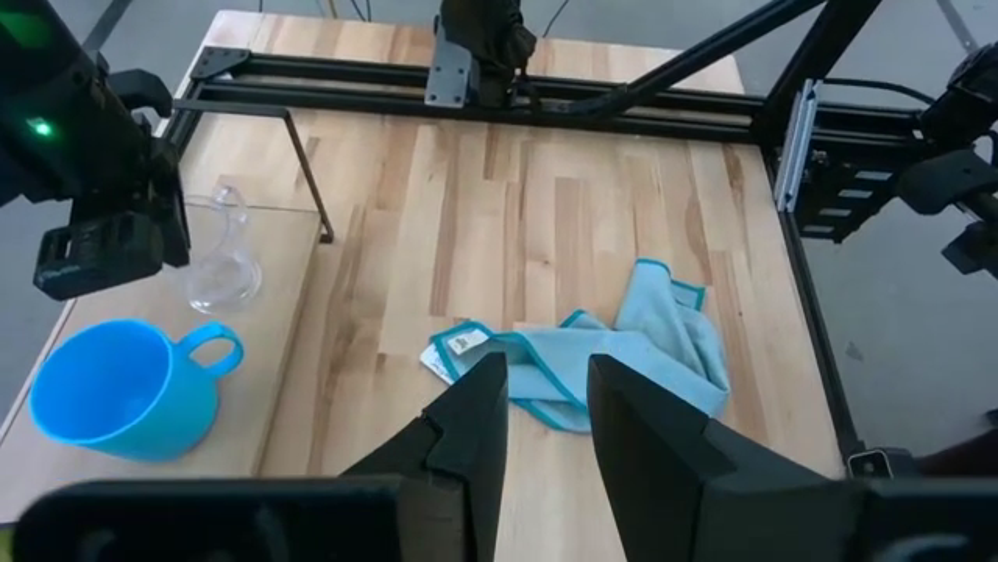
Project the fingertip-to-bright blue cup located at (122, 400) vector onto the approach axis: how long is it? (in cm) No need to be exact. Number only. 24
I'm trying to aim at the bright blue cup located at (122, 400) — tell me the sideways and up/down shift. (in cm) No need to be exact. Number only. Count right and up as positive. (-31, -16)
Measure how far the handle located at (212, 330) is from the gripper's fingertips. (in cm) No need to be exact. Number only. 35
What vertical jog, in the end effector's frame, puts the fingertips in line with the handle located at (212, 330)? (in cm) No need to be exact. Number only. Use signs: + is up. -10
